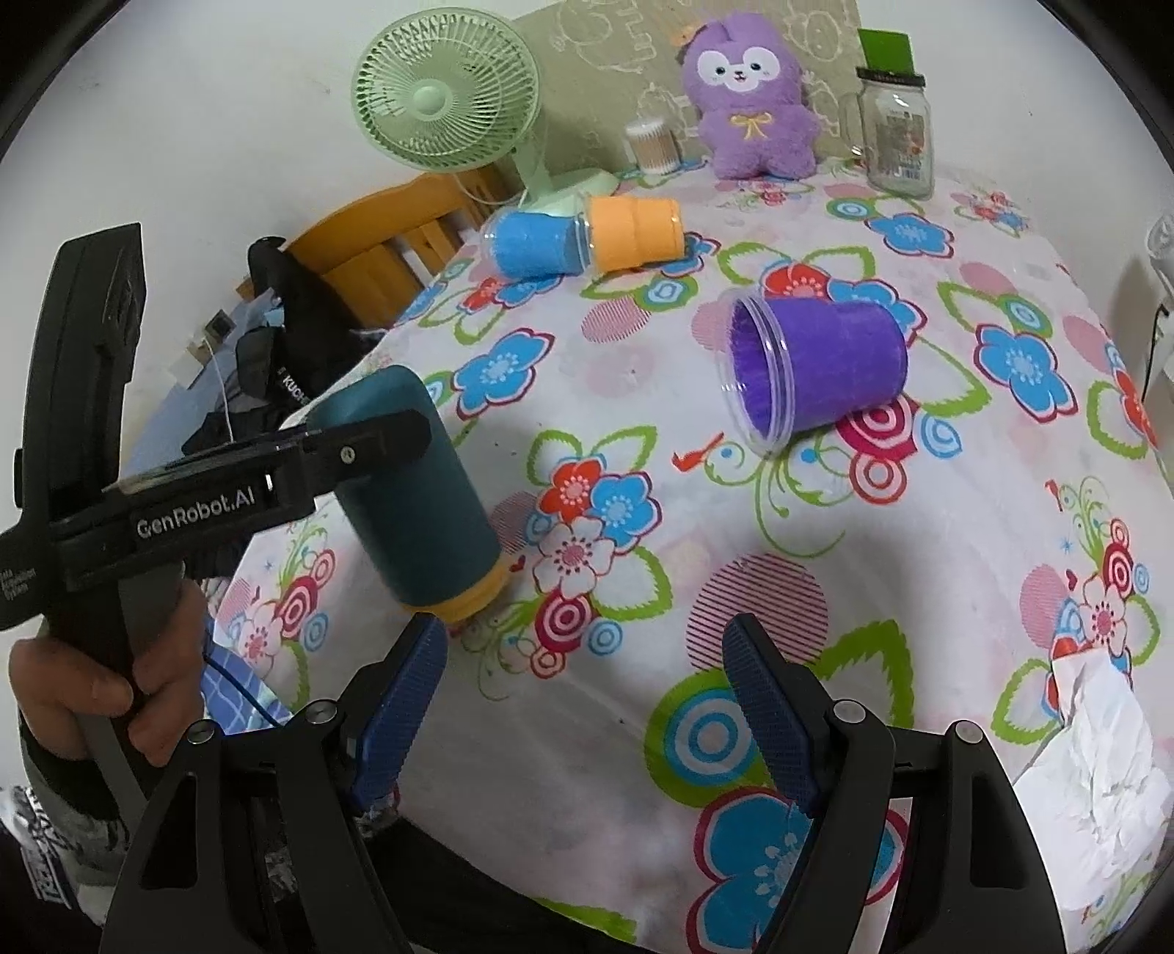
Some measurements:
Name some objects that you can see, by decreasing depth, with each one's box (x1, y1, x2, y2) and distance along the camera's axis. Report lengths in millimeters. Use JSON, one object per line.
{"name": "wooden chair", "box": [287, 166, 508, 327], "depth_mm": 742}
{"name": "cotton swab container", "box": [624, 117, 681, 175], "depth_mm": 434}
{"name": "blue plastic cup", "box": [482, 211, 591, 281], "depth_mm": 348}
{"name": "cotton swab container", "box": [481, 196, 685, 281], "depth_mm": 298}
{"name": "orange plastic cup", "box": [586, 195, 685, 274], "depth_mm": 297}
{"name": "purple plastic cup", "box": [718, 294, 908, 456], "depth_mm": 152}

